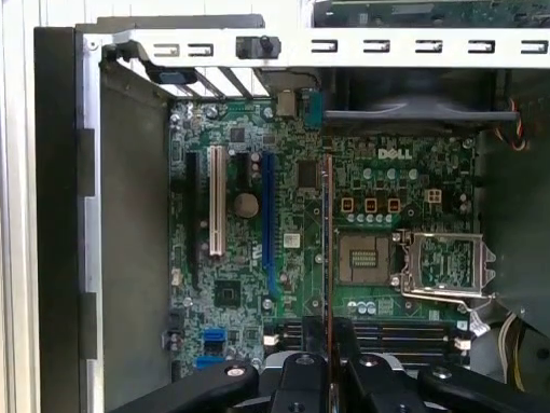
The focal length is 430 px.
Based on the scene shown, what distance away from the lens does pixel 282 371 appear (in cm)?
11.6

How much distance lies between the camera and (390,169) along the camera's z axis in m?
0.327

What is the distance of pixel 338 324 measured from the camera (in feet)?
0.536

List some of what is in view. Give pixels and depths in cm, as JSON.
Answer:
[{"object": "green motherboard", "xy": [238, 260], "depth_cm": 35.1}]

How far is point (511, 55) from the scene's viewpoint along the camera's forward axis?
0.172 m

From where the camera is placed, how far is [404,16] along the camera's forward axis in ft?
0.923

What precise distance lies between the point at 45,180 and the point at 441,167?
0.271m

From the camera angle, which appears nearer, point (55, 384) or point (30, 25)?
point (55, 384)

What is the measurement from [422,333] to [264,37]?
264 millimetres

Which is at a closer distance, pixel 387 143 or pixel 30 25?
pixel 387 143

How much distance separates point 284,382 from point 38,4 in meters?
0.394

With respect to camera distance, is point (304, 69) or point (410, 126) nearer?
point (304, 69)

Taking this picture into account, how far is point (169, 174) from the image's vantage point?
0.352 meters

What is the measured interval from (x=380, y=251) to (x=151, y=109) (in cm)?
20.8

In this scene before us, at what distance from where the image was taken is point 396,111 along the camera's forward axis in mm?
193

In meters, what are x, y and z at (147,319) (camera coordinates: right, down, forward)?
(-0.094, 0.083, 0.319)

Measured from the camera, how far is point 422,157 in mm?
331

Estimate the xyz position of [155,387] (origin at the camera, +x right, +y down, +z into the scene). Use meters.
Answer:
(-0.091, 0.139, 0.333)
